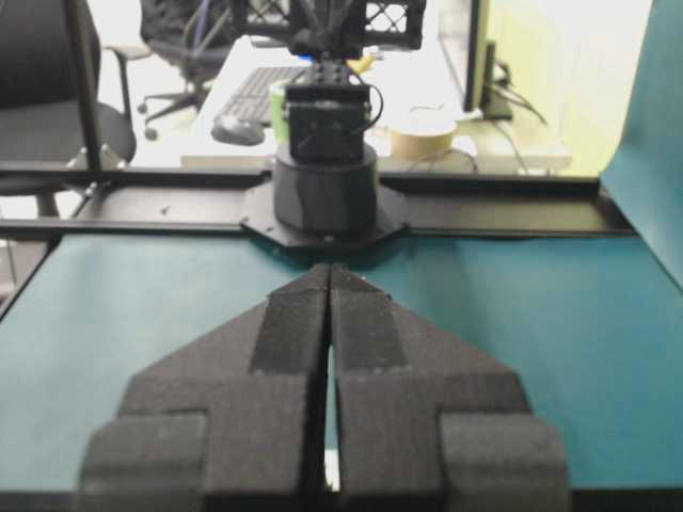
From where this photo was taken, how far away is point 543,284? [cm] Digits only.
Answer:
62.8
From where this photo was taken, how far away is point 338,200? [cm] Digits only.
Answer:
65.2
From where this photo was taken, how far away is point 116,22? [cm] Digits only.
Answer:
280.3
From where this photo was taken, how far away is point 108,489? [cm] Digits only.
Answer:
7.8
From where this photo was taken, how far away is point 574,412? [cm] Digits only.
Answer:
47.8
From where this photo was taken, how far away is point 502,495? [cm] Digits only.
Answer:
7.8
